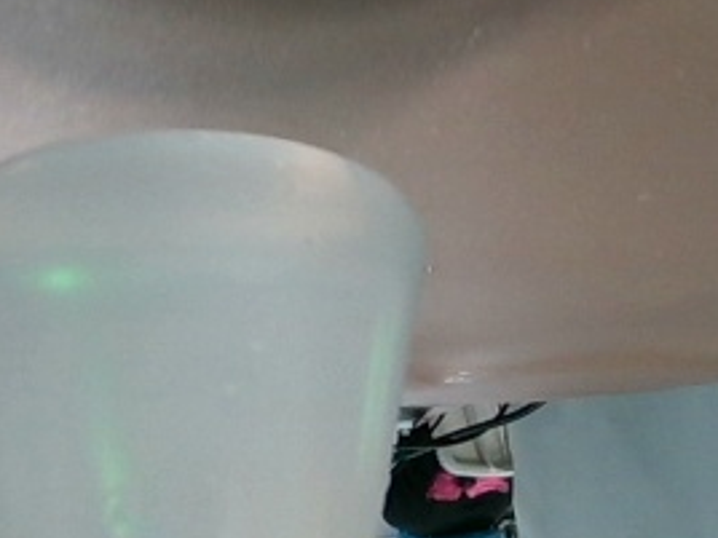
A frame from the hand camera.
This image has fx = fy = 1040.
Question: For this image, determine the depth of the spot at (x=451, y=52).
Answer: Estimated at 6.9 inches.

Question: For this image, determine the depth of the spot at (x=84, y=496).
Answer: Estimated at 4.5 inches.

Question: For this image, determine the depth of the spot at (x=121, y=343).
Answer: Estimated at 4.6 inches.

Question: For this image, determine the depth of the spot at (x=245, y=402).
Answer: Estimated at 4.6 inches.

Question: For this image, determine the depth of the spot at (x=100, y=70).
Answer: Estimated at 6.7 inches.

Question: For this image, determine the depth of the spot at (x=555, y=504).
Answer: Estimated at 85.6 inches.

